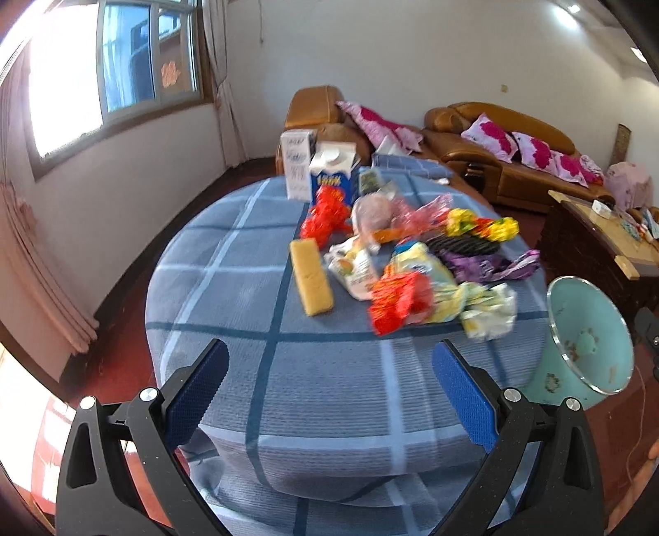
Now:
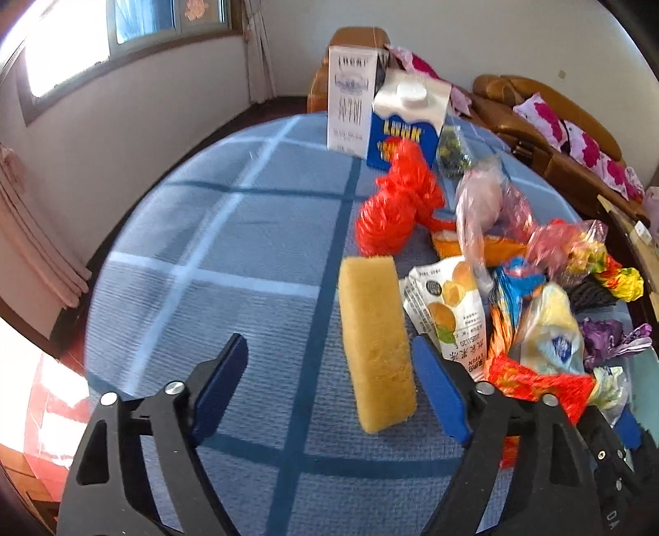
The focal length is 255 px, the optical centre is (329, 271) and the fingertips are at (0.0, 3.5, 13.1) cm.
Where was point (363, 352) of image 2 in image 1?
[302, 277]
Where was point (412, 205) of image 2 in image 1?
[328, 219]
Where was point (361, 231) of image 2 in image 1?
[301, 236]
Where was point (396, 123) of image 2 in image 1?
[325, 176]
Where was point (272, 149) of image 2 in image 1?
[253, 203]
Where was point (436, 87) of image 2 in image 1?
[347, 147]
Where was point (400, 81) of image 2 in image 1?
[324, 149]
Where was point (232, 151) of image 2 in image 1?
[227, 207]
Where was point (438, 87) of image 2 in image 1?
[349, 146]
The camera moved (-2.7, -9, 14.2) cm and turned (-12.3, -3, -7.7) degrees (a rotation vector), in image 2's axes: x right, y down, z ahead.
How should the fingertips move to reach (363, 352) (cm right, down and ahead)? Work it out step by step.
Same point in image 1: (302, 277)
Lens distortion: small
Without the rotation = (302, 277) rotated by (12.3, 3, 7.7) degrees = (318, 219)
Parallax in y = 219 - 352 = -133 px
Pixels from centre = 219 - 271 = -52 px
Depth = (focal length * move down - pixels from centre * move ahead) / parallax = (255 * (-9) - (-52) * 14.2) / (-133) = (-2295 - (-738.4)) / (-133) = -1556.6 / (-133) = 11.7 cm
Right of the camera ≈ 1.6 cm
Down from the camera ≈ 3.9 cm
Offset = (right, down, depth) - fingertips = (1.6, 3.9, 11.7) - (0.0, 3.5, 13.1) = (1.6, 0.4, -1.4) cm
Is that point where the fingertips would close? yes
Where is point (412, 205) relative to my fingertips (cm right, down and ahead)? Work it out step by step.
Same point in image 1: (328, 219)
Lens distortion: too large to triangulate
Depth ≈ 16.5 cm
Right of the camera ≈ 5.7 cm
Down from the camera ≈ -4.5 cm
Offset = (right, down, depth) - fingertips = (5.7, -4.5, 16.5) - (0.0, 3.5, 13.1) = (5.7, -8.0, 3.4) cm
Is that point where the fingertips would close? no
